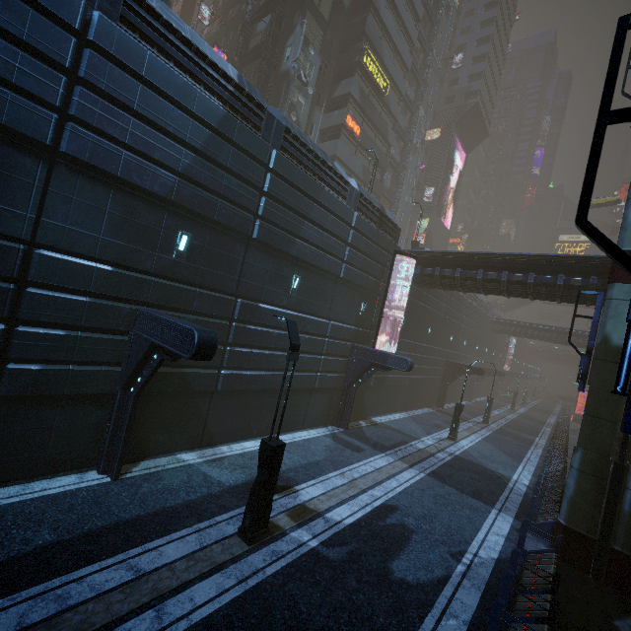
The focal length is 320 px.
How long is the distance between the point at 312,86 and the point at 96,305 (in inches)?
1103

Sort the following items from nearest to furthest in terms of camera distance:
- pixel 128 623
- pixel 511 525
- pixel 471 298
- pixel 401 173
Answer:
pixel 128 623 < pixel 511 525 < pixel 471 298 < pixel 401 173

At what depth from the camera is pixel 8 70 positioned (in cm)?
671

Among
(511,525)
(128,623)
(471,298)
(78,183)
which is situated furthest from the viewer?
(471,298)

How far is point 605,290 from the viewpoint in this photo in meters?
16.1

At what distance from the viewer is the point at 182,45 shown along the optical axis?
962 cm

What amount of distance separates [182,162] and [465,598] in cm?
1408

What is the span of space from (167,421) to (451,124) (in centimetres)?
6013

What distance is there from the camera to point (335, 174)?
15.9m

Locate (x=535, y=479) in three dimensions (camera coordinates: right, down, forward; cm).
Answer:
(1209, 901, 1731)

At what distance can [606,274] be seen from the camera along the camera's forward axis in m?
16.0

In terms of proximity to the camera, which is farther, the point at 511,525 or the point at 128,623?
the point at 511,525

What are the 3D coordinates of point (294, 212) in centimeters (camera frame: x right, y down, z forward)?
(-92, -448, 1372)

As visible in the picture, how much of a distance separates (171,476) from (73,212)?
8055mm

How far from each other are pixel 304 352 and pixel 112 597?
11.0m

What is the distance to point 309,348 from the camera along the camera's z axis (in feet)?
51.4

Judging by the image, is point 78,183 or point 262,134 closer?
point 78,183

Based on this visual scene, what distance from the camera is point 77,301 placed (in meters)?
8.27

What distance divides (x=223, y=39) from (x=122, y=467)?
42.3 metres

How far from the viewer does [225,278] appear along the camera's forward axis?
1173 cm

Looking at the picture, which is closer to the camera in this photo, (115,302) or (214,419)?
(115,302)

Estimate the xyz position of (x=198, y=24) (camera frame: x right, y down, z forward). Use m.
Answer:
(-14.33, -35.73, 38.69)

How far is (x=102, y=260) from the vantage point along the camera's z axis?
8898 millimetres
